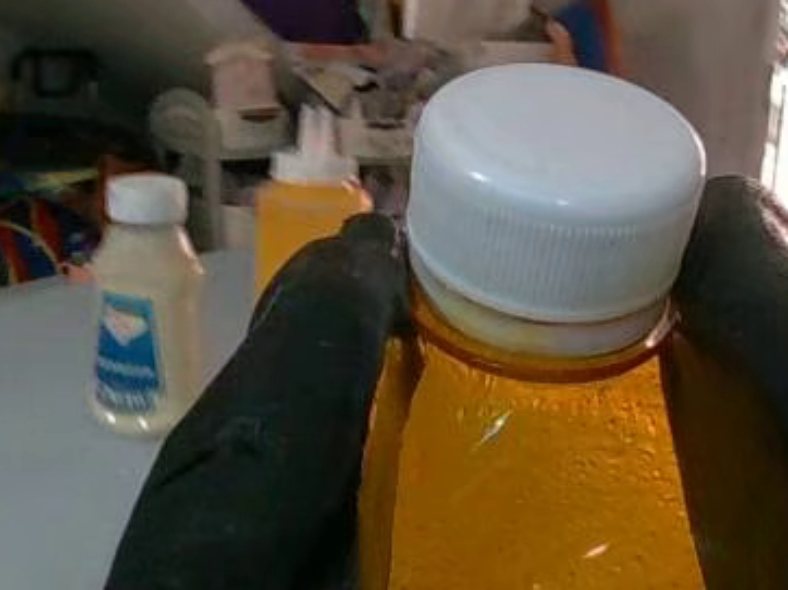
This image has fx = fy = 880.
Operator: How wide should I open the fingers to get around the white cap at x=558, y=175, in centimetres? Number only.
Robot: 2.6
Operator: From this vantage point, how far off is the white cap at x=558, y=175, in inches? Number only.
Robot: 2.9
